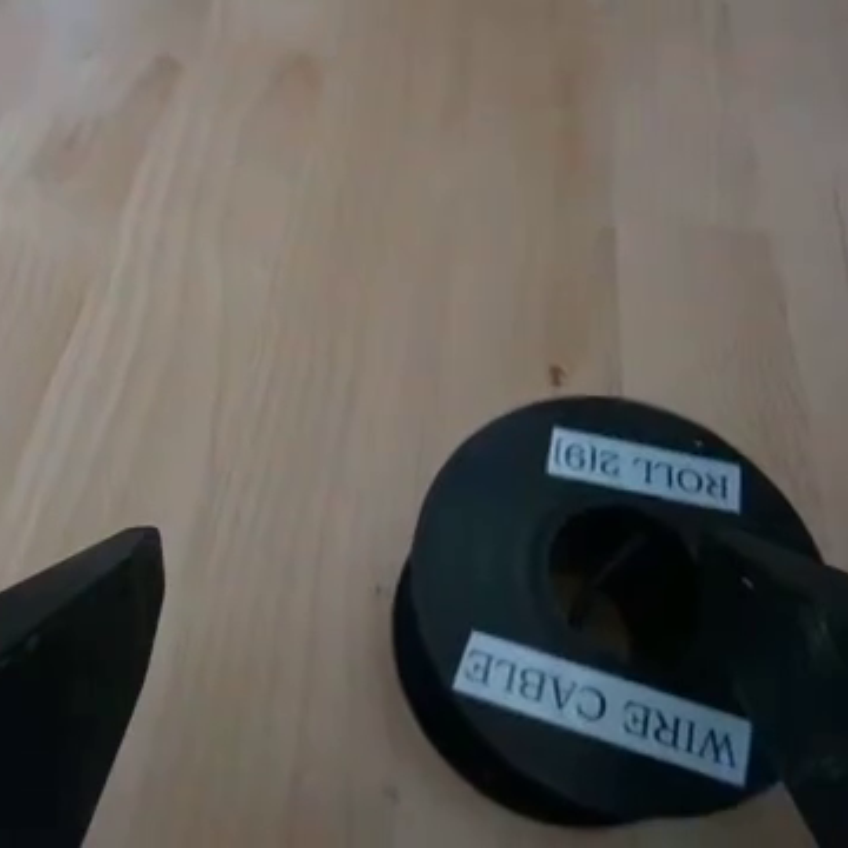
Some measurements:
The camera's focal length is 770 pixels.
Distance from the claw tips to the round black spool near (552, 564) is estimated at 0.9 in.
